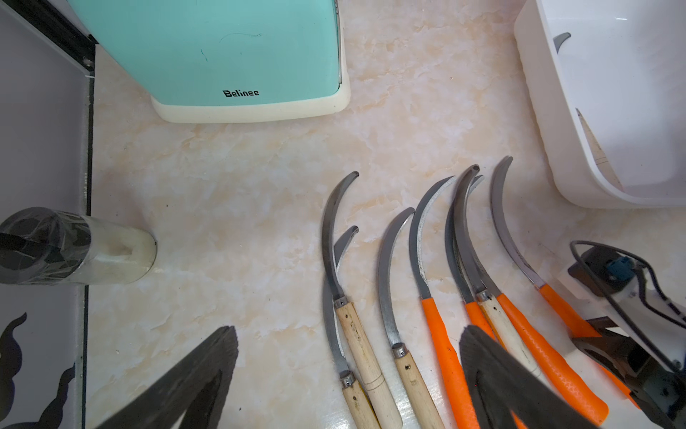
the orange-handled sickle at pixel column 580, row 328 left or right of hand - right
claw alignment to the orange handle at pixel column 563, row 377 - 244 millimeters right; 196 millimeters down
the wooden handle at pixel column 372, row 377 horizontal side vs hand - right
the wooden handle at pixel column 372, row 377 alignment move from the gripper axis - 29 millimeters right; 181 millimeters down
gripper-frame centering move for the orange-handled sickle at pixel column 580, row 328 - 277 millimeters right; 162 millimeters down
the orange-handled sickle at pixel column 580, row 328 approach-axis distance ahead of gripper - 129 millimeters
